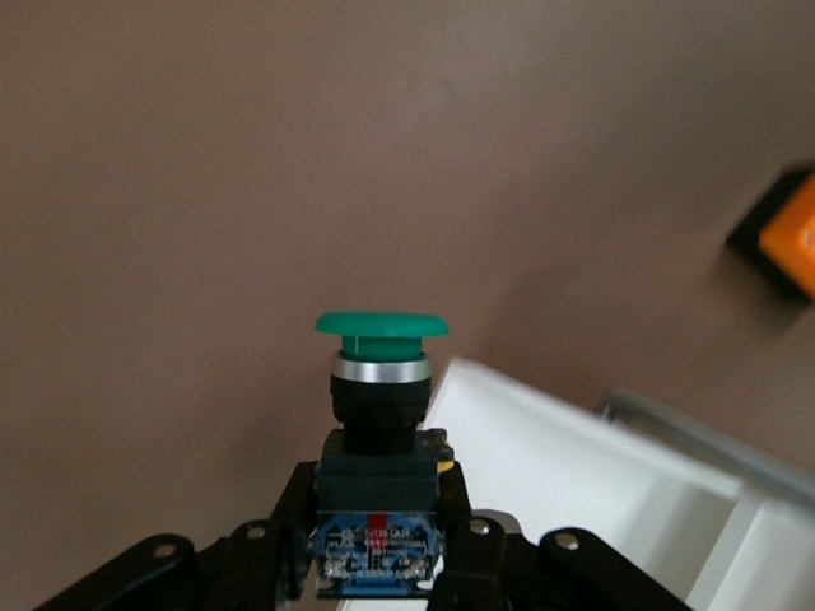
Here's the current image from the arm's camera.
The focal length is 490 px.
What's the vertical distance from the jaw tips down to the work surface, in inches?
The tips are 7.4 in up.
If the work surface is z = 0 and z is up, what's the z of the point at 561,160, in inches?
It's 0.0 in up.
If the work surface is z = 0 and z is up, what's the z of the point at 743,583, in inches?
Its height is 6.2 in.
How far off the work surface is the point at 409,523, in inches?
It's 8.6 in up.
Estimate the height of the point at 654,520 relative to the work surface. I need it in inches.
Its height is 3.7 in.
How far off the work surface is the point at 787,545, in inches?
It's 6.5 in up.
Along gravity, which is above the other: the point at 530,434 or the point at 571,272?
It's the point at 530,434.
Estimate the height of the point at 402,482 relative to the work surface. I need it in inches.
It's 8.6 in up.
